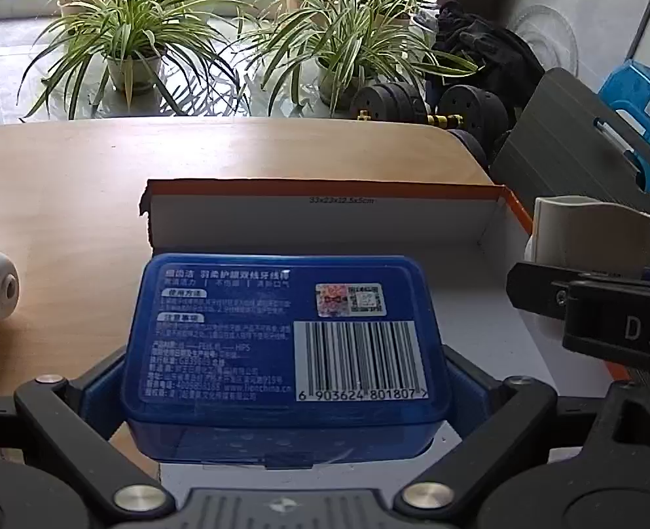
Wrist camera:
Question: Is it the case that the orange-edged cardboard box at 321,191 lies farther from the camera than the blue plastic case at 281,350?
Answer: yep

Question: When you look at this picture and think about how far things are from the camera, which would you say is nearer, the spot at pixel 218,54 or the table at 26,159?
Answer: the table at 26,159

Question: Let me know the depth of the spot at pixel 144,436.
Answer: approx. 11.1 centimeters

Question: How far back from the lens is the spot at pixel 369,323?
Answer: approx. 13.0 centimeters

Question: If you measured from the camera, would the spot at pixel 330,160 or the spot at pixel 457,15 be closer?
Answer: the spot at pixel 330,160

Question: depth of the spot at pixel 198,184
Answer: approx. 23.9 centimeters

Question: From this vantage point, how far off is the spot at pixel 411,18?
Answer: approx. 138.5 centimeters

